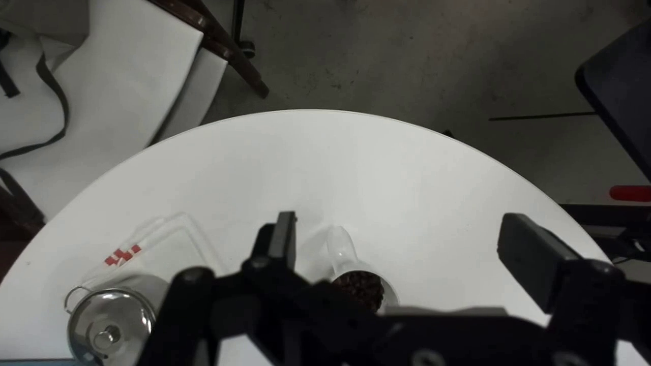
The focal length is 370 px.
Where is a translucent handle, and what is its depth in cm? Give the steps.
Pixel: (342, 254)
Opposite edges: (328, 253), (353, 245)
Apparent span = sqrt((353 - 328)^2 + (253 - 245)^2) = 26 px
Physical span ≈ 3.2 cm
Distance = focal length * physical span / apparent span = 370 * 3.2 / 26 = 45.5 cm
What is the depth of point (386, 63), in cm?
130.0
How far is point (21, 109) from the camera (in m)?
0.667
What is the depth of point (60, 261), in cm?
46.4
